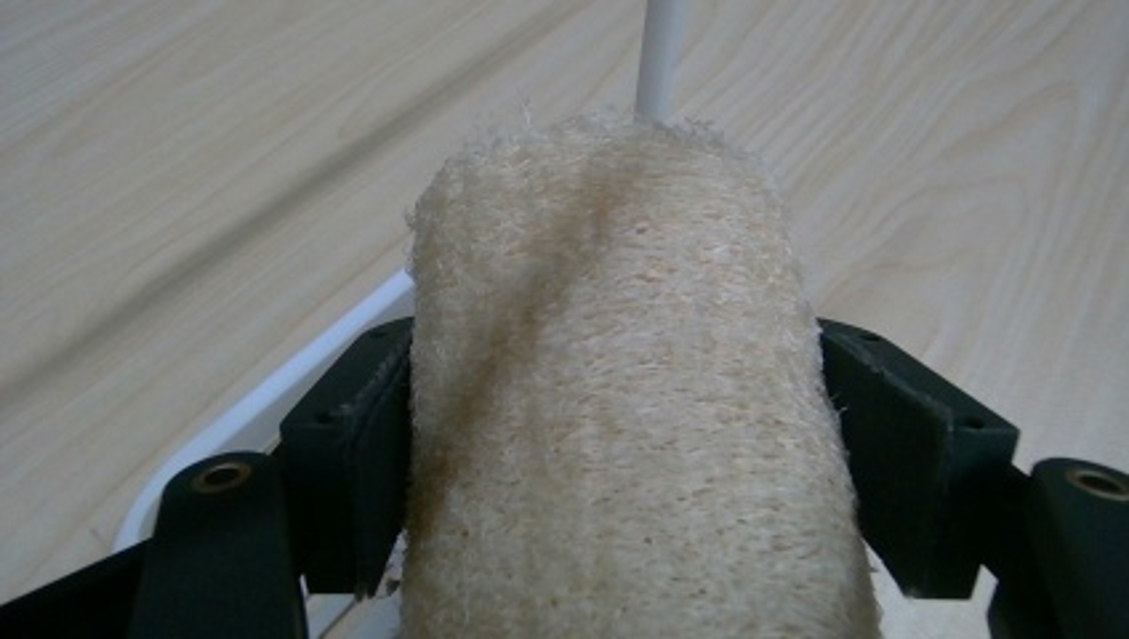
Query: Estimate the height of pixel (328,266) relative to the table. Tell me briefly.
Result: It's 0 millimeters up.
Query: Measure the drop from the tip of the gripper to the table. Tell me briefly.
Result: The tips are 46 millimeters up.
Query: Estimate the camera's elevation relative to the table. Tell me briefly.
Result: It's 151 millimeters up.
